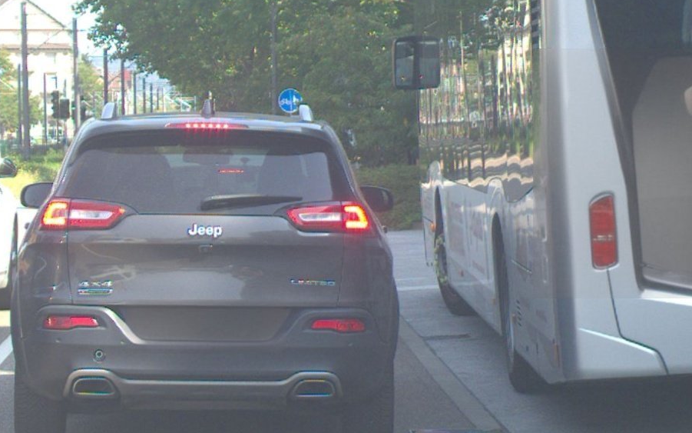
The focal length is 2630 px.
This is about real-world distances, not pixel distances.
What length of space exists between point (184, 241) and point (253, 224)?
321mm

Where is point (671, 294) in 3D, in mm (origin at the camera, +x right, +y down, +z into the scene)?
(1501, 354, 12220)

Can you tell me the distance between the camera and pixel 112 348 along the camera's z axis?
11.9 meters

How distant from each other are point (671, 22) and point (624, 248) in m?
1.06

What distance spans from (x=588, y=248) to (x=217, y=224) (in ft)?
5.79

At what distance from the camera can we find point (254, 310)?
1193 cm

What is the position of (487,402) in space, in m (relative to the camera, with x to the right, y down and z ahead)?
(0.82, 1.07, 15.36)

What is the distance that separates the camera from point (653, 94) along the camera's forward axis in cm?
1227

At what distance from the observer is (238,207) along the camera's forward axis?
1196cm

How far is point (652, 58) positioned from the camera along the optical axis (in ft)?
39.9

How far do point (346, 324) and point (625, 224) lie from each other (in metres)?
1.37

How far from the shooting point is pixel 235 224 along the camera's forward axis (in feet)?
39.1

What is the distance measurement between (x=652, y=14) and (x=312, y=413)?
247 centimetres

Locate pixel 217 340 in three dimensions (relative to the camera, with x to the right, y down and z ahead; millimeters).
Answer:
(-579, 556, 11881)

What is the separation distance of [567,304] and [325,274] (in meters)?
1.57

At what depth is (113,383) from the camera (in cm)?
1189

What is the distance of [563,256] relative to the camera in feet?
40.5

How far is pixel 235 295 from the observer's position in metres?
11.9
